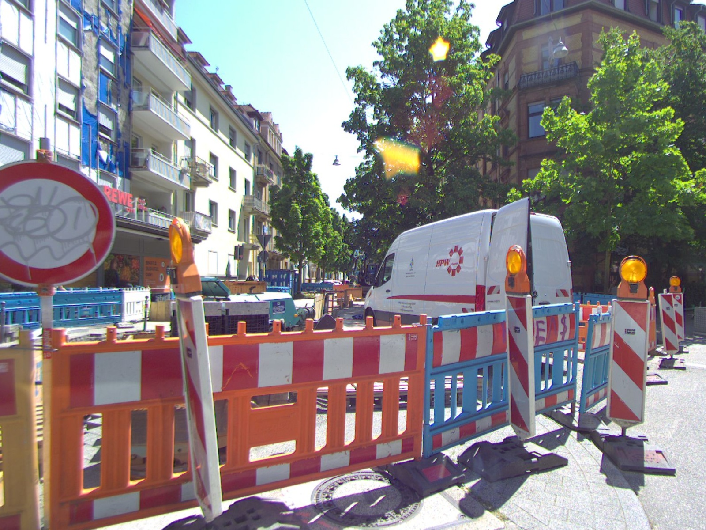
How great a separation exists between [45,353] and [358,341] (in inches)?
240

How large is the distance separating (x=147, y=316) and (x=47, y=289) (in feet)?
47.4

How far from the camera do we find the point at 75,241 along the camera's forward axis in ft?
7.37

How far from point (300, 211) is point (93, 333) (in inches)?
1043

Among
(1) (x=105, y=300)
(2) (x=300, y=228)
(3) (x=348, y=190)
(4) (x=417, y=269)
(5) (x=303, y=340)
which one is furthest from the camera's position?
(2) (x=300, y=228)

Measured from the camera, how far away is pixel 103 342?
12183 mm

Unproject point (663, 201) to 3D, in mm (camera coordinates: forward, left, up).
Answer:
(16148, -12025, 2358)

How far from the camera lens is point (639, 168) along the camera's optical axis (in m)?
14.2

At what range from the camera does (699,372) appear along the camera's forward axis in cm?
674

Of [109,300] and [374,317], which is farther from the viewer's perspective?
[374,317]

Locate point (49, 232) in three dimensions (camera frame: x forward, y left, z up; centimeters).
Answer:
(218, 145, 15)

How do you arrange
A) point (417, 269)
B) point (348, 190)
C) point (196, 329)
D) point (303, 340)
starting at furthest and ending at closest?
point (348, 190) → point (303, 340) → point (417, 269) → point (196, 329)

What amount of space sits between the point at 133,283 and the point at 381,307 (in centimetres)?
826

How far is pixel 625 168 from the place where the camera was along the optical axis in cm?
1412

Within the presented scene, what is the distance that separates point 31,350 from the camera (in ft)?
30.5

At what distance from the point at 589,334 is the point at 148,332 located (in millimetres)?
11512

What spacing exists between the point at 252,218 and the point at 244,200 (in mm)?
5634

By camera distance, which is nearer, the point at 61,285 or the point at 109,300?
the point at 61,285

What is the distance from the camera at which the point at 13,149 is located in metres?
15.0

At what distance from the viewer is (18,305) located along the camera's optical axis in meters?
11.5

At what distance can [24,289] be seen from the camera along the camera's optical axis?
2296mm

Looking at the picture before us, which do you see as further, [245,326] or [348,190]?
[348,190]

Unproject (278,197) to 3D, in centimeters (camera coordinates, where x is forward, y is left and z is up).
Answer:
(3685, 614, 545)
